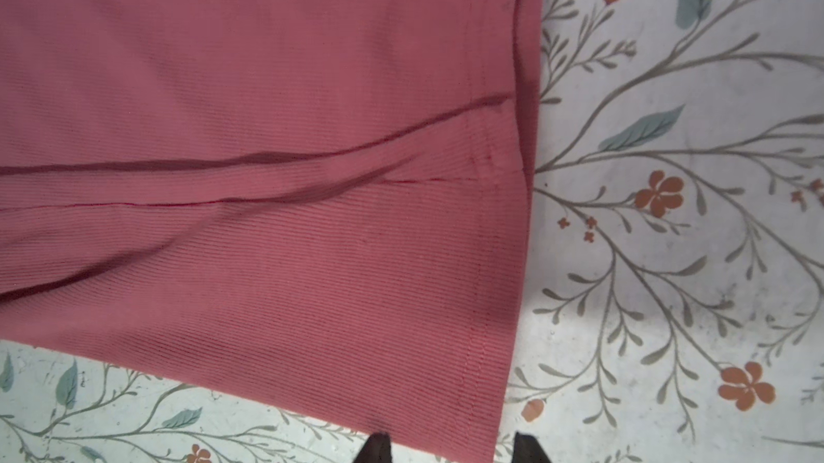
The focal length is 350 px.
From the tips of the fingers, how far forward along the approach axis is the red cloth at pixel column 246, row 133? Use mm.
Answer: 95 millimetres
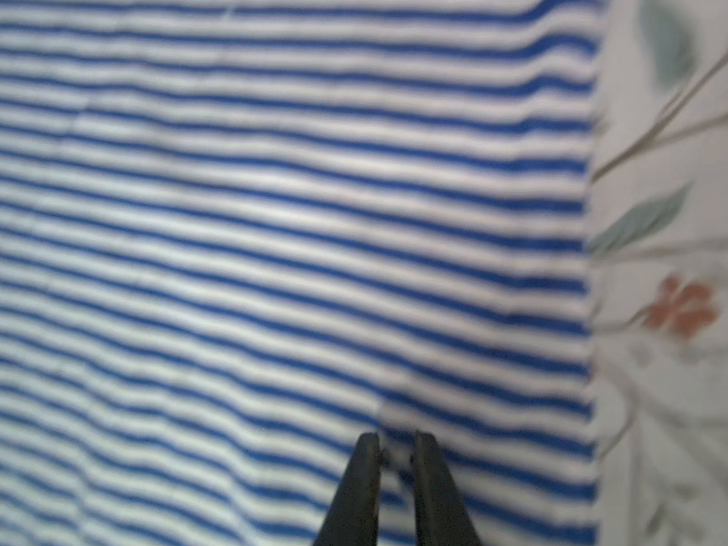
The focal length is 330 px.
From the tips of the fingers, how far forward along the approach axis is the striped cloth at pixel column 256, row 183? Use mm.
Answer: 48 millimetres
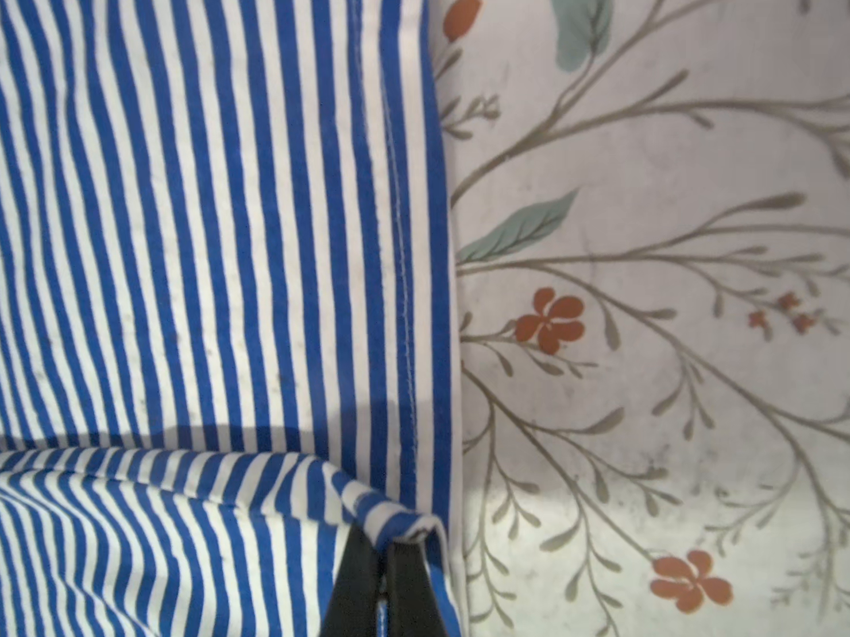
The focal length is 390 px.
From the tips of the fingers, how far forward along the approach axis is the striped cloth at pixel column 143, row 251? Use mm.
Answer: 47 millimetres
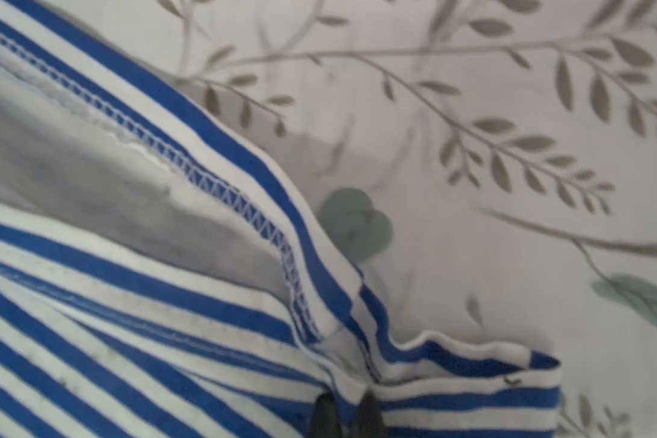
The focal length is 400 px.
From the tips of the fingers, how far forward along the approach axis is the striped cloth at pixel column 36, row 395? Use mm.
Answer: 8 millimetres
